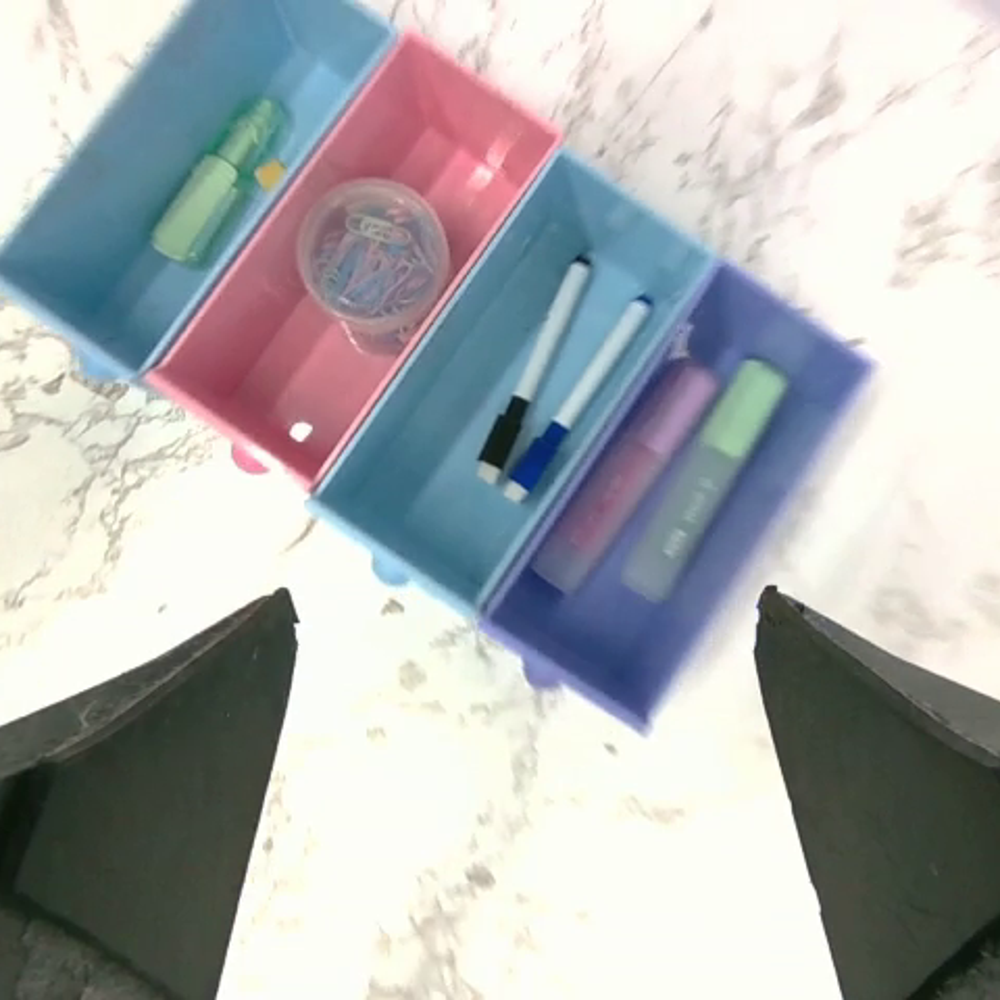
Q: Advance the TCP 44 cm along its approach direction: would it remain short of the green bar at (x=215, y=176)? Answer yes or no.
A: No
Q: how far left-right is the lilac bar at (x=626, y=476) relative to the hand
Measure in cm. Just the number. Count right as positive.
A: 4.4
Q: How big is the gap between the gripper tips and the mint bar at (x=709, y=476)? Measure in cm. Just the number.
A: 22.9
Q: What side-to-side motion aligns the claw with the green bar at (x=215, y=176)? Measure in cm. Just the number. Positive means right.
A: -13.6
Q: Is the gripper going to be short of the lilac bar at (x=626, y=476) even after moving 24 cm in the direction it points? Answer yes or no.
A: No
